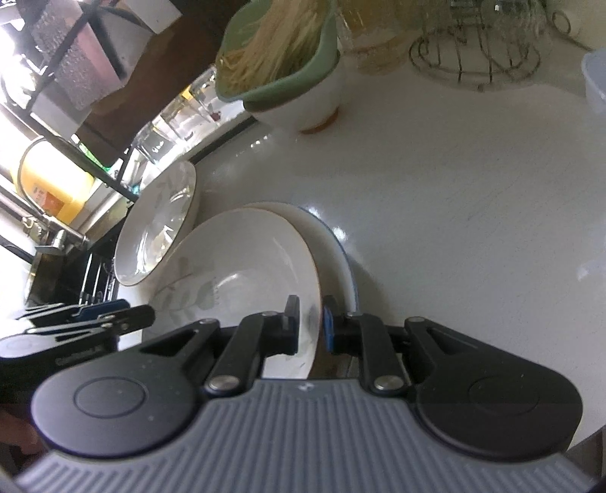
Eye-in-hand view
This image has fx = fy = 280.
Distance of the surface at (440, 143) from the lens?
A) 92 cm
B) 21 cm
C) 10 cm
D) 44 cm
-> B
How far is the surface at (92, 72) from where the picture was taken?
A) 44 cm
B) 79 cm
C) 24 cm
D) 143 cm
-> C
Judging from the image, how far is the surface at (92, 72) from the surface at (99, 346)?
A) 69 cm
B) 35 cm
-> B
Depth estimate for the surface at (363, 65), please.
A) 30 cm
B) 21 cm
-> A
